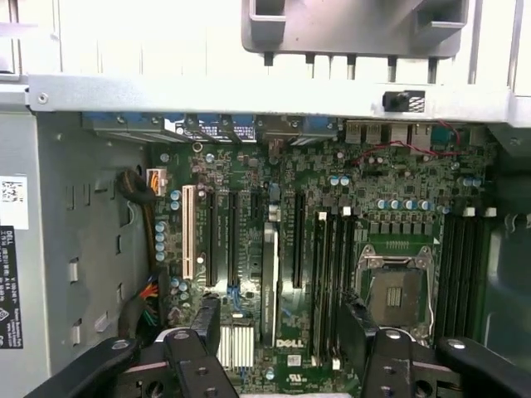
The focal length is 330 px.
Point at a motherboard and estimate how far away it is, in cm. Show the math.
Position in the image: (255, 224)
Endpoints: (157, 253), (441, 260)
Apparent size = sqrt((441 - 157)^2 + (260 - 253)^2) = 284 px
Real size ≈ 27.1 cm
Depth = focal length * real size / apparent size = 330 * 27.1 / 284 = 31.5 cm
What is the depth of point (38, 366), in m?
0.169
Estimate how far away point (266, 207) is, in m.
0.306
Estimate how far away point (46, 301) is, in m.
0.165
